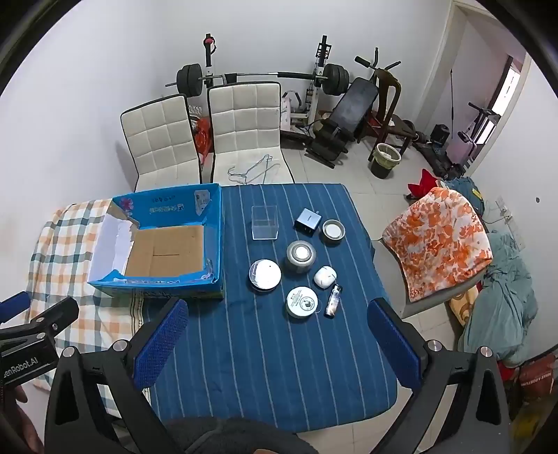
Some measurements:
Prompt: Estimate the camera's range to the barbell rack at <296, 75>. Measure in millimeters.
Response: About 1493 mm.

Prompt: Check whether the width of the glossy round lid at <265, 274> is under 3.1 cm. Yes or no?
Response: No.

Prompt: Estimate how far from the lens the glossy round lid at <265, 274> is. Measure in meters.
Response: About 0.489 m.

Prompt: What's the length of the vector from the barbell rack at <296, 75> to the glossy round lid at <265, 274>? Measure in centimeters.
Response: Around 182.4 cm, point to point.

